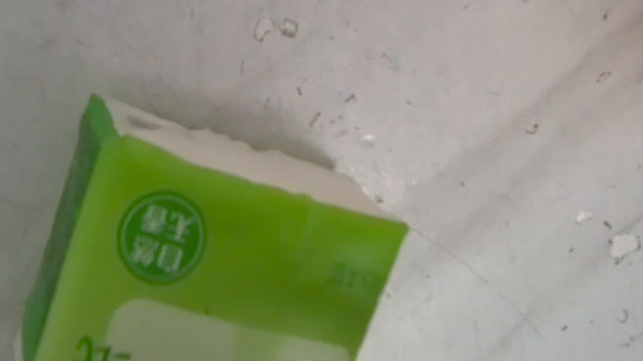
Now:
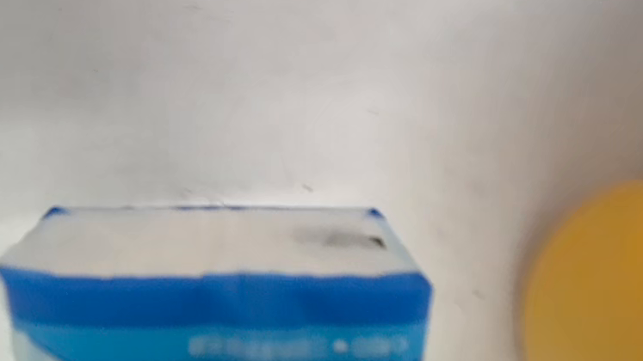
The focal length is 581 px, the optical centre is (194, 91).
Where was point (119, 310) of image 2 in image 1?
moved
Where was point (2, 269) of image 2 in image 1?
moved
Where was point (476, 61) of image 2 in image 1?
out of view
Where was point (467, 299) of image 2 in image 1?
out of view
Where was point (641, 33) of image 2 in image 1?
out of view
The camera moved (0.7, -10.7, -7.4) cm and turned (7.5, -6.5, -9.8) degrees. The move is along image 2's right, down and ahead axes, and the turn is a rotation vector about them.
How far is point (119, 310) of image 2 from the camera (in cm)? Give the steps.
Match in image 1: it moved, so can't triangulate
Estimated depth ≈ 6.6 cm
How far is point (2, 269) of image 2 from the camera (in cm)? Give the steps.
Match in image 1: it moved, so can't triangulate
Estimated depth ≈ 6.8 cm
